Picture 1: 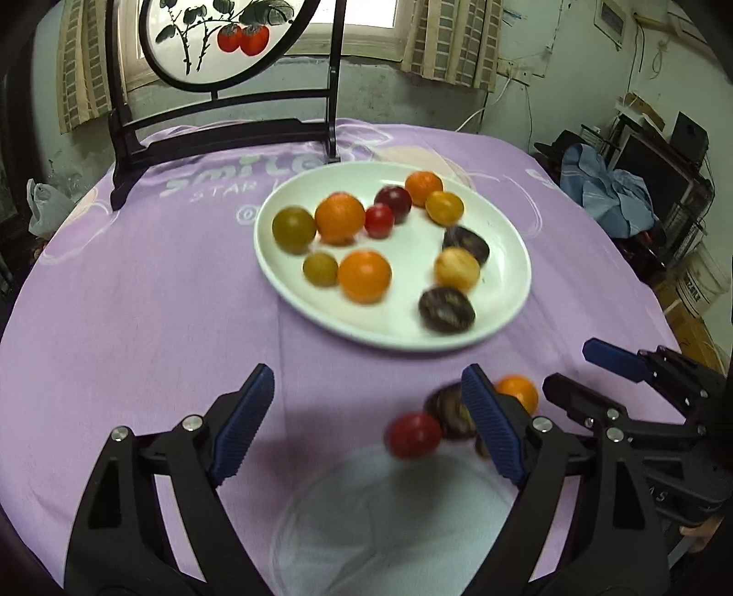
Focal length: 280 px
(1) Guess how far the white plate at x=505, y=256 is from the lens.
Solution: 25.7 centimeters
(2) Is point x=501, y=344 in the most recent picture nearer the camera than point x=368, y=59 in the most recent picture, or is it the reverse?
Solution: point x=501, y=344 in the most recent picture
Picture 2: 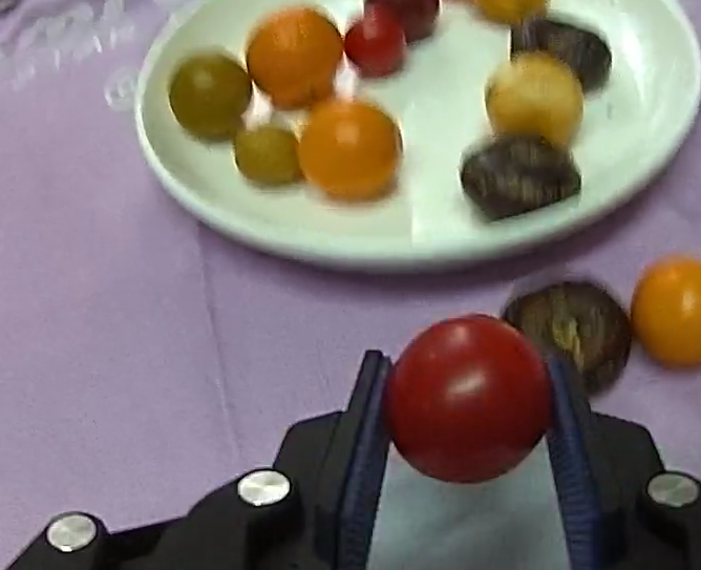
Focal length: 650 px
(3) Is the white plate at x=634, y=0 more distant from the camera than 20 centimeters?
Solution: yep
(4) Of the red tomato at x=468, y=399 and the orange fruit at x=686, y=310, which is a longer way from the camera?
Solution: the orange fruit
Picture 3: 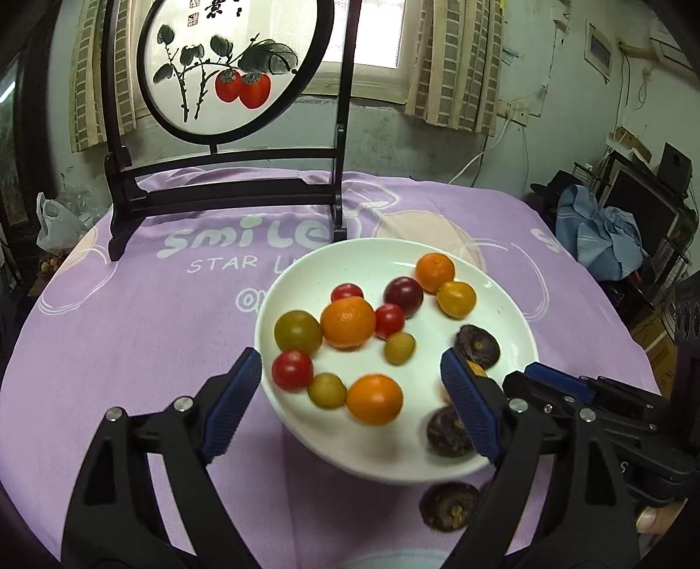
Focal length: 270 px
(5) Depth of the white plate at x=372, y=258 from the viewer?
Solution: 30.0 centimeters
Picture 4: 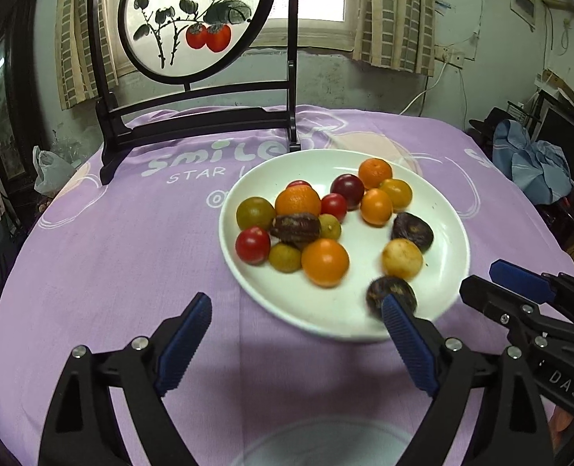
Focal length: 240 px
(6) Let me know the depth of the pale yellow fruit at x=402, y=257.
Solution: 18.0 centimeters
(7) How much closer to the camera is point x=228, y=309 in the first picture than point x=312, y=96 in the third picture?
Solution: 55.9 centimeters
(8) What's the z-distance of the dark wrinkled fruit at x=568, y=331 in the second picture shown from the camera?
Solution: 18.7 centimeters
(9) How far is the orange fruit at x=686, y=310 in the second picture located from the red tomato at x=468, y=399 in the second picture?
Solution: 10.7 centimeters
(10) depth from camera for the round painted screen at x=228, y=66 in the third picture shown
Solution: 21.6 centimeters
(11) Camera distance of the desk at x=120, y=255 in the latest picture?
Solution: 22.3 centimeters
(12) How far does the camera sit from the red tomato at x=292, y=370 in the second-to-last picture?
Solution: 17.0 centimeters
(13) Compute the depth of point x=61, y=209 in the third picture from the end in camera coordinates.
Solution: 28.0 centimeters
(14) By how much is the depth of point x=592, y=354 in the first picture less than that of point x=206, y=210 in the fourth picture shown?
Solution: 11.8 centimeters
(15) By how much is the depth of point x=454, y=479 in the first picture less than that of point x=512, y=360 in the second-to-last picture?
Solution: 7.6 centimeters
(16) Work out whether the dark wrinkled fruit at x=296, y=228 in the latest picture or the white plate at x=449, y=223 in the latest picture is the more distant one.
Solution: the white plate
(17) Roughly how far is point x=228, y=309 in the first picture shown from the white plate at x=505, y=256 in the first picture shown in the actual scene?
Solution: 25.7 centimeters
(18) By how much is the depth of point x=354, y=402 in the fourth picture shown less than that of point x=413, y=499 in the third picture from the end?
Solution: 4.8 centimeters
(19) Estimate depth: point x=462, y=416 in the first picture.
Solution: 15.2 centimeters
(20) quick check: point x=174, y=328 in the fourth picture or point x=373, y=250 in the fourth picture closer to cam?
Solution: point x=174, y=328 in the fourth picture
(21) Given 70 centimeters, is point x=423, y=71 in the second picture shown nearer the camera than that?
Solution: yep
